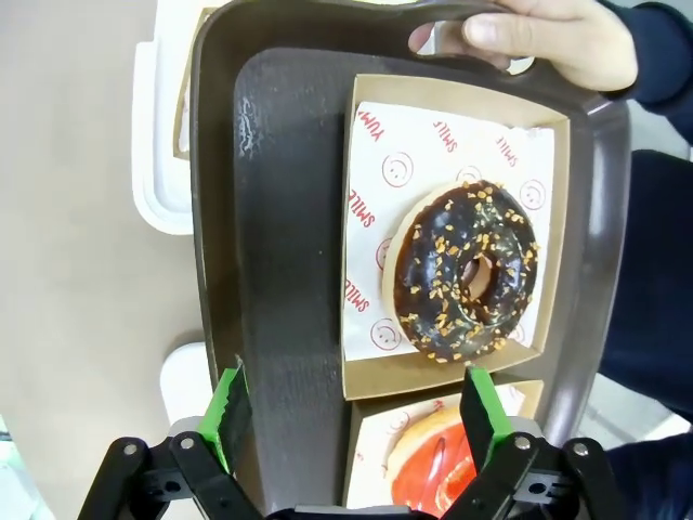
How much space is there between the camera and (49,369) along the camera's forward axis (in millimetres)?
342

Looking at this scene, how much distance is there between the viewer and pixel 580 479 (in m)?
0.07

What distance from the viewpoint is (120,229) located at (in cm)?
33.5

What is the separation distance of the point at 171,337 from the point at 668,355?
0.59m

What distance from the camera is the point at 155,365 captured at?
37.8cm

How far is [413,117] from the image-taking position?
0.576 feet

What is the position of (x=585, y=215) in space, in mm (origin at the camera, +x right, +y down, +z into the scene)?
(161, -37, 228)

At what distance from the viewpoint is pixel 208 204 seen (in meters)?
0.15

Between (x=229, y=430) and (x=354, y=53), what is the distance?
169mm

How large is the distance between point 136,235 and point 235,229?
228 mm

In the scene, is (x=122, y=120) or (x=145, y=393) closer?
(x=122, y=120)

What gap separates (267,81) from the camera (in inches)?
6.33

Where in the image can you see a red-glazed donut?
(428, 467)

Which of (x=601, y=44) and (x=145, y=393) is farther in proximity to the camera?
(x=145, y=393)

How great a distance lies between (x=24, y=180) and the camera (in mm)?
289

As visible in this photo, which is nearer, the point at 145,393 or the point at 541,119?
the point at 541,119

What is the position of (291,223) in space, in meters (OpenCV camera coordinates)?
(-0.026, -0.021, 0.180)

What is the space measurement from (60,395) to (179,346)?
0.17 metres
